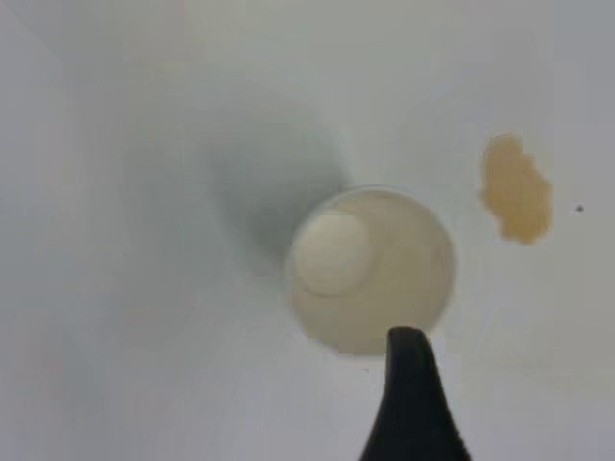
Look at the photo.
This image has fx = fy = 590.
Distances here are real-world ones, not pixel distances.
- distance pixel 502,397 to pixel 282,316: 6.9 inches
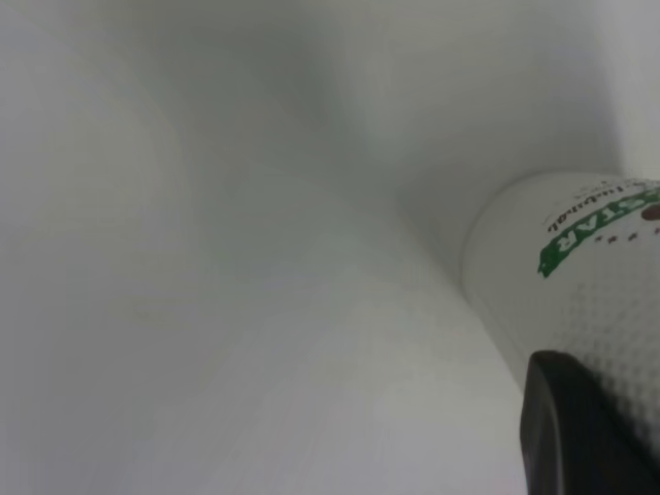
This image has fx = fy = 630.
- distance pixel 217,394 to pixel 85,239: 2.7 inches
